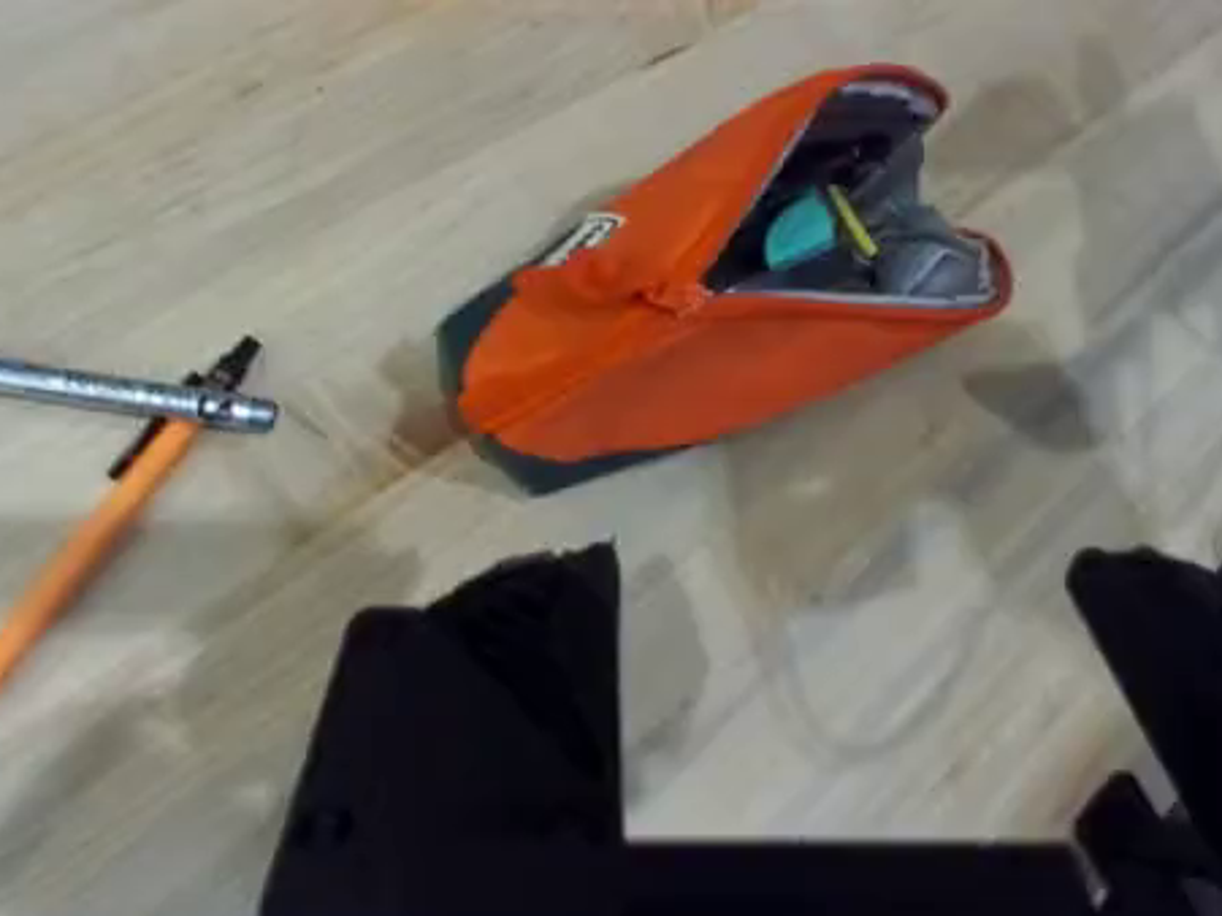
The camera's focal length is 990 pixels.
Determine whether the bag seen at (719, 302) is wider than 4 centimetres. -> Yes.
